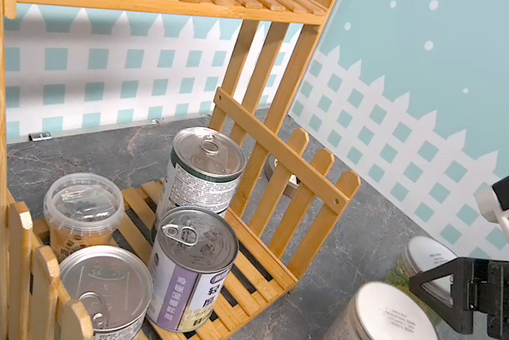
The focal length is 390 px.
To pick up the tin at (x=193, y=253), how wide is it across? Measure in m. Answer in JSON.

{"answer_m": 0.07}

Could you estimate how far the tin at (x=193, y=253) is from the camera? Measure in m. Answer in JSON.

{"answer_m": 0.33}

